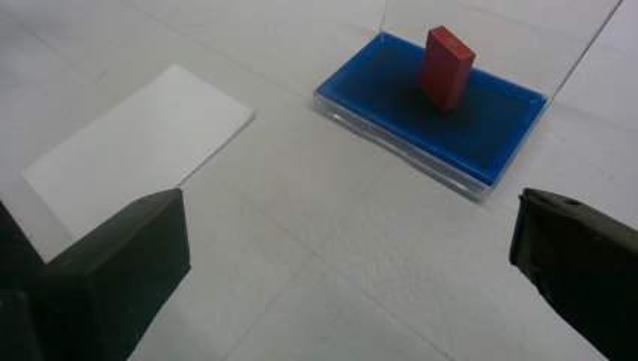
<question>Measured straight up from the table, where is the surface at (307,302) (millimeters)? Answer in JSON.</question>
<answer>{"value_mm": 0}</answer>
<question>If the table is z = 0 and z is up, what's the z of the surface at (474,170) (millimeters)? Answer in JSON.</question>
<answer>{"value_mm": 17}</answer>
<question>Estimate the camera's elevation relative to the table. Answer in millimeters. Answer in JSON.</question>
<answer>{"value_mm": 183}</answer>
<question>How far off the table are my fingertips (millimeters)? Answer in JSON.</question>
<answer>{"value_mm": 84}</answer>
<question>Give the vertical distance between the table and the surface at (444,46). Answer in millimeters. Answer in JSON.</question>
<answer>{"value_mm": 57}</answer>
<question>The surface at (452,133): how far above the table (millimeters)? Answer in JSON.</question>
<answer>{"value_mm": 16}</answer>
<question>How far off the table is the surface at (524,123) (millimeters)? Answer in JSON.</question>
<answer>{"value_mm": 16}</answer>
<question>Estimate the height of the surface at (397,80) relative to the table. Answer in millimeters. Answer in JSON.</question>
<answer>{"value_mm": 15}</answer>
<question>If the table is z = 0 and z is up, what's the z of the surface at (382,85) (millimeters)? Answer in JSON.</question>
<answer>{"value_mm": 15}</answer>
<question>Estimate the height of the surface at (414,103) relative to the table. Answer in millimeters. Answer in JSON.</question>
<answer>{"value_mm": 15}</answer>
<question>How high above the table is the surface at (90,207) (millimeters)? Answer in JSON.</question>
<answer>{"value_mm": 0}</answer>
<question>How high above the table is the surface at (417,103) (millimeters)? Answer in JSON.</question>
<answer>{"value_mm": 15}</answer>
